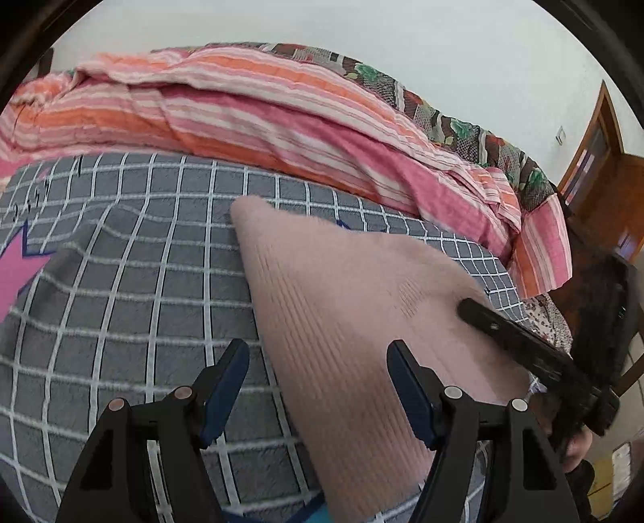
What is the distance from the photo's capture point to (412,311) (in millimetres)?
194

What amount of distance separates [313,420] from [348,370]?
0.037 m

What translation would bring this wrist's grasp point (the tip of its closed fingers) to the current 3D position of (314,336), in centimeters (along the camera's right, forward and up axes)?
(-0.2, 2.3, -0.1)

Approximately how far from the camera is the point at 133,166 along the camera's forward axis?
220mm

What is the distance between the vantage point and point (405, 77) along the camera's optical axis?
0.428m

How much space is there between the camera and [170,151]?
294 mm

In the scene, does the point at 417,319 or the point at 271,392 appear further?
the point at 417,319

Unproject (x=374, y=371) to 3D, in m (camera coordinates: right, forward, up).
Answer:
(0.034, 0.136, -0.054)

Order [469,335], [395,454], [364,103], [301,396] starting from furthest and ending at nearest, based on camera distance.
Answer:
[364,103]
[469,335]
[301,396]
[395,454]

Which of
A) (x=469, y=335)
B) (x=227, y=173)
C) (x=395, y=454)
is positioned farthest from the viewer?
(x=227, y=173)

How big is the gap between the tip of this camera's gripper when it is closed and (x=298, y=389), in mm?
34

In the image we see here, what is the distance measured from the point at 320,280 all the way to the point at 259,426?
11.5 centimetres

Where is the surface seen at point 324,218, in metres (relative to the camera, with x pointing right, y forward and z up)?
(0.009, 0.321, 0.081)

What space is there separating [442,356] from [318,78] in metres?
0.424

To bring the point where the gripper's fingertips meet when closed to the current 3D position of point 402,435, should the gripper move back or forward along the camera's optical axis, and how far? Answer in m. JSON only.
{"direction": "back", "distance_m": 0.021}

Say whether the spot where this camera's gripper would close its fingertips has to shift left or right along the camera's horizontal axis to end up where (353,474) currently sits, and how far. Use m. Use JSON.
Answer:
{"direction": "right", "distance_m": 0.019}

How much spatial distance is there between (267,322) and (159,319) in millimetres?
85

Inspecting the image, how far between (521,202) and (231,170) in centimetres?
71.6

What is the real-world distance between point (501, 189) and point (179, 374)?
69.2 centimetres

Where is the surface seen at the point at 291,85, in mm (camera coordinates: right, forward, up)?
(-40, 285, 291)

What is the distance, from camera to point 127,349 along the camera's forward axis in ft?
0.421

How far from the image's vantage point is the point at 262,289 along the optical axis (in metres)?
0.183

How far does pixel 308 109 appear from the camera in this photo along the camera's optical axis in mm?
300

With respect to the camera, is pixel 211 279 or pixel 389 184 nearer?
pixel 211 279

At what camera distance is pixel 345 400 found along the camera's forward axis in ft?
0.415

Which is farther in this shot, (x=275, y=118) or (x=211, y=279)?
(x=275, y=118)

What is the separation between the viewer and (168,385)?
12.6 cm
